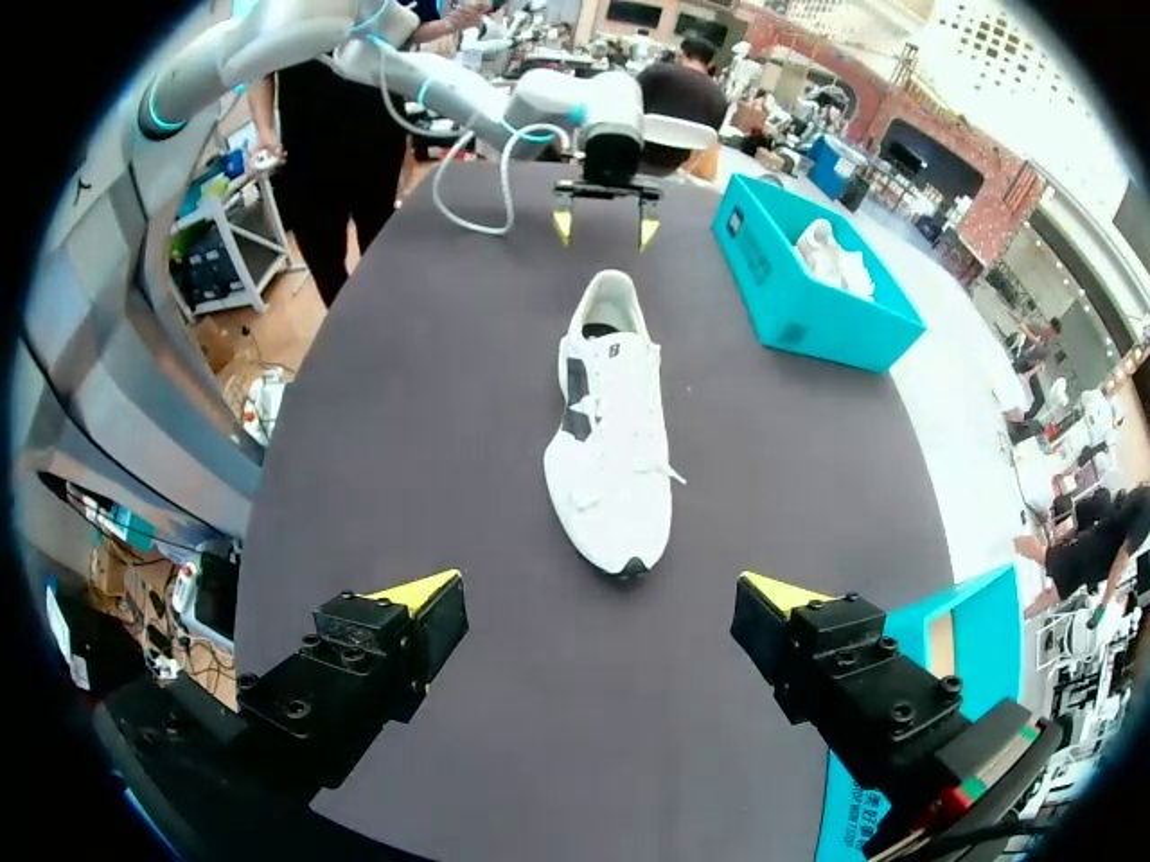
Prompt: The sneaker: how wide?
Response: around 98mm

